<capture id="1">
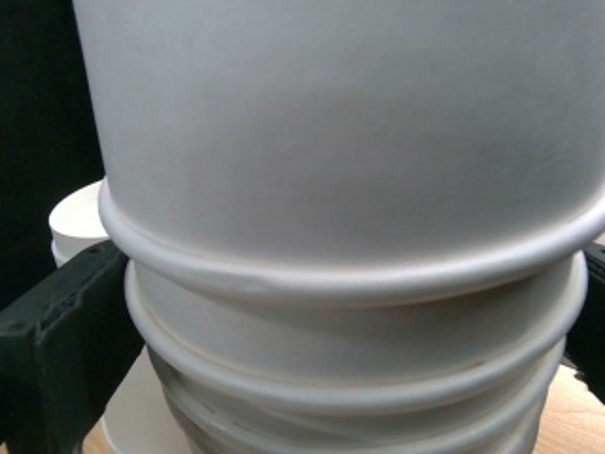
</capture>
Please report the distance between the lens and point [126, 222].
5.6 centimeters
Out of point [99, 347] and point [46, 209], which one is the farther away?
point [46, 209]
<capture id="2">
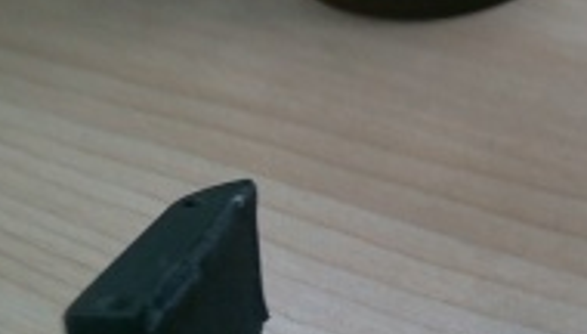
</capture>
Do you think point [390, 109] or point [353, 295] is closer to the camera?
point [353, 295]
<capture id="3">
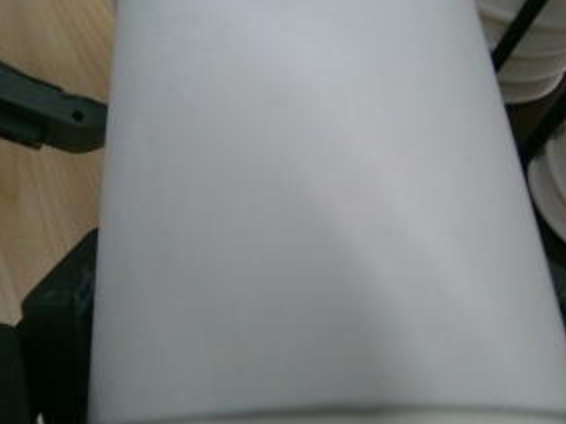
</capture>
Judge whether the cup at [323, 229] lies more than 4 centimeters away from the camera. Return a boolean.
true
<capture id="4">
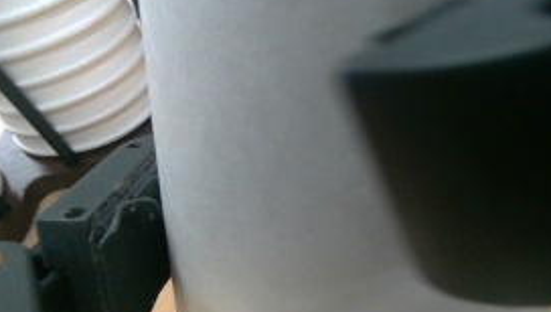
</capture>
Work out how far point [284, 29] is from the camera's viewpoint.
4.6 centimeters
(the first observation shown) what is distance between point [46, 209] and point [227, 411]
125.0 centimeters
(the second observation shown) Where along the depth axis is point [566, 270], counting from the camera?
15.0 centimeters
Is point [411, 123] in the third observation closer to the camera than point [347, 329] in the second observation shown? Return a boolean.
true
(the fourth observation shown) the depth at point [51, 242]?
7.2 centimeters
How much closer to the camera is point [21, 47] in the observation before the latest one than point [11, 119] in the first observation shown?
75.5 centimeters
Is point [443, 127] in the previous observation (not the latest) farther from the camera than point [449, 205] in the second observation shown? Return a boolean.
false
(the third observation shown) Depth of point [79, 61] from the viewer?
23.8 centimeters
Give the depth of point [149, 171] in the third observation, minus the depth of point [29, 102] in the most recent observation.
-13.9 centimeters
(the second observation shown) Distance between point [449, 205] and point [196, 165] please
7.6 centimeters
